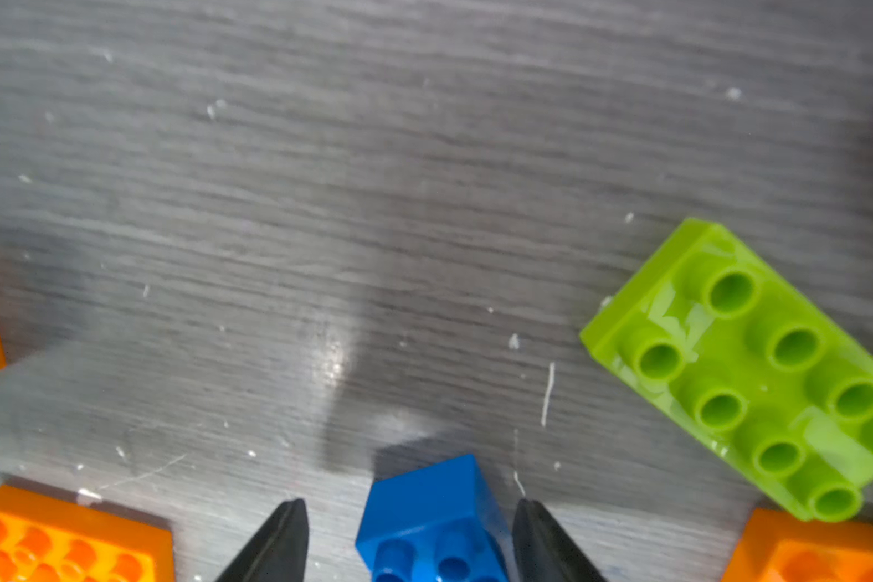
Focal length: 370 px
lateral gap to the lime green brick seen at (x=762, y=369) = Right: 0.064 meters
